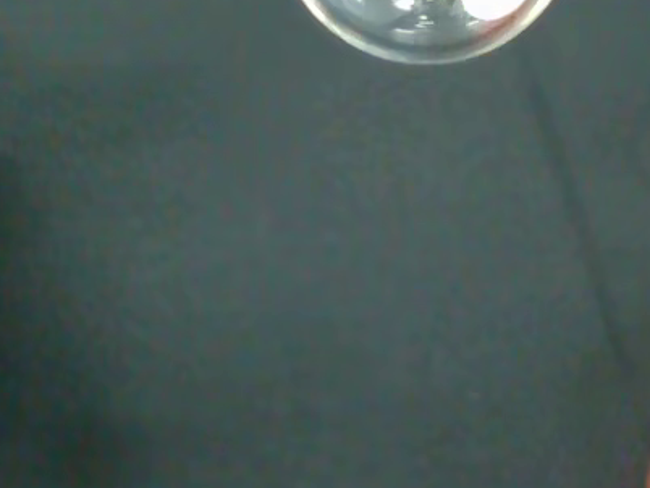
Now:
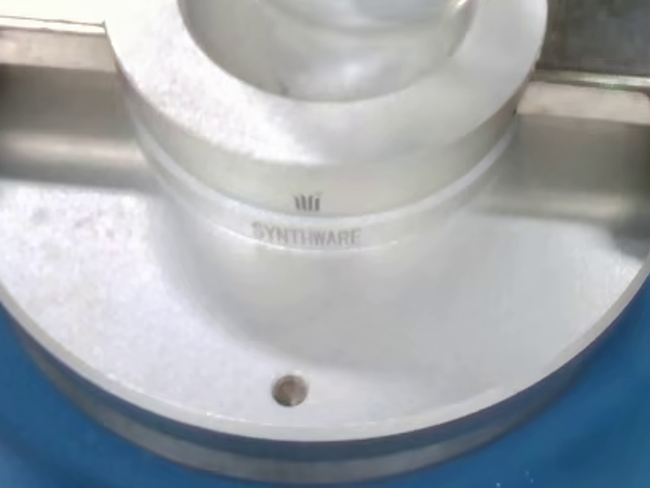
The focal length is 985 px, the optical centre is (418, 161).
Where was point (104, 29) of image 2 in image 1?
out of view
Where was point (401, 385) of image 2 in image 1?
out of view
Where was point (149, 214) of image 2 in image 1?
out of view
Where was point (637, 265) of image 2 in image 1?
out of view
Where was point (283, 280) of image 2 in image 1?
out of view
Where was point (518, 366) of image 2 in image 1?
out of view
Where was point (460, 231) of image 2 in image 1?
out of view
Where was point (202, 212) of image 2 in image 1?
out of view
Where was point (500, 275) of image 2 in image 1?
out of view
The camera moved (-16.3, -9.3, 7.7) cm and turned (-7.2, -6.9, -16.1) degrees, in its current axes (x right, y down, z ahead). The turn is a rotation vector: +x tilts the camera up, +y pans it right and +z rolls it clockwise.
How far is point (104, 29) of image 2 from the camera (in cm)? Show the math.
In image 1: out of view, so can't triangulate
Estimated depth: about 17.6 cm
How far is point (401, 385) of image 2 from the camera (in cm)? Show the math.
In image 1: out of view, so can't triangulate
Estimated depth: about 16.8 cm
